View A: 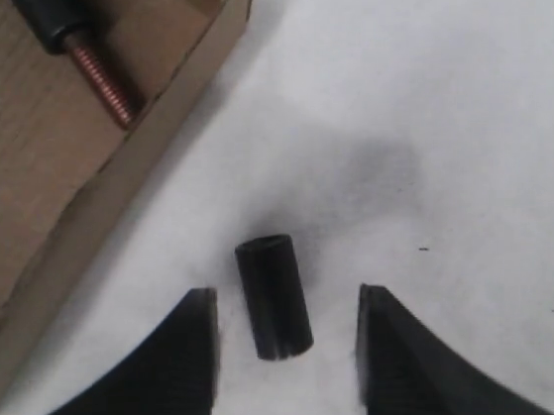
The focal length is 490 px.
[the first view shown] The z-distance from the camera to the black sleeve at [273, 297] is 14.3 cm.
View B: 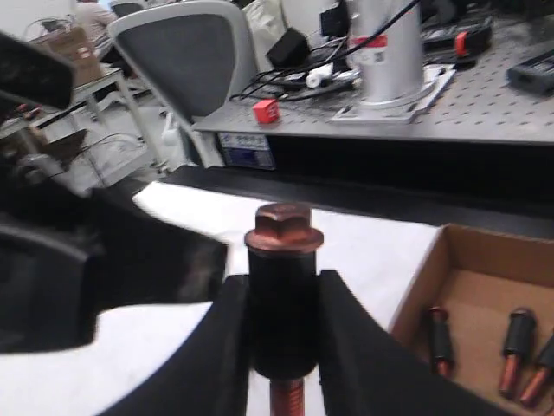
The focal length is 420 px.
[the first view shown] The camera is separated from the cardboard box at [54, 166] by 14.9 cm.
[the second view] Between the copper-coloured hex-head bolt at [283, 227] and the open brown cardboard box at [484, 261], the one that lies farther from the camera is the open brown cardboard box.
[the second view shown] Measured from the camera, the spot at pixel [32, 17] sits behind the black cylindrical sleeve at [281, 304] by 299.8 cm.
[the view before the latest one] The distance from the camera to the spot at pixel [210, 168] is 15.5 cm.
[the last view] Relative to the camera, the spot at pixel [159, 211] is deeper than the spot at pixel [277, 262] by 62.7 cm.
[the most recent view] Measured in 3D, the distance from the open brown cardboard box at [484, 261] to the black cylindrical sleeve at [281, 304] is 35.9 cm.
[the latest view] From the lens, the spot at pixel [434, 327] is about 36.8 cm away.
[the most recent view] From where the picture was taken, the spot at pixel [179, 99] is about 137.6 cm away.
